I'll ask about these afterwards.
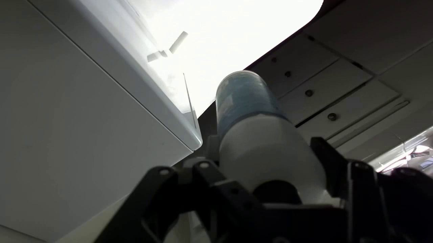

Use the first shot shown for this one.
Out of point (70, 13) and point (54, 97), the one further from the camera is point (54, 97).
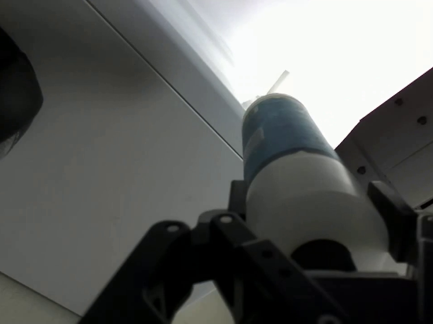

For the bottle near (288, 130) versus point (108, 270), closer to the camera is the bottle near (288, 130).
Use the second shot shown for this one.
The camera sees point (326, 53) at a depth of 60.2 centimeters.
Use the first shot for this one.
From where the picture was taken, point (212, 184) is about 10.2 centimeters away.
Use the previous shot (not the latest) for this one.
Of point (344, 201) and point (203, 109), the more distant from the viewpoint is point (203, 109).
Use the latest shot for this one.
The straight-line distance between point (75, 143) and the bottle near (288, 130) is 26.6 centimeters.
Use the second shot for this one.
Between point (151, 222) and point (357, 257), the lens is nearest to point (357, 257).
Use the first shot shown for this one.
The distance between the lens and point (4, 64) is 29.6 centimeters.
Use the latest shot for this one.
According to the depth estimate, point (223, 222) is 12.1 centimeters from the camera.
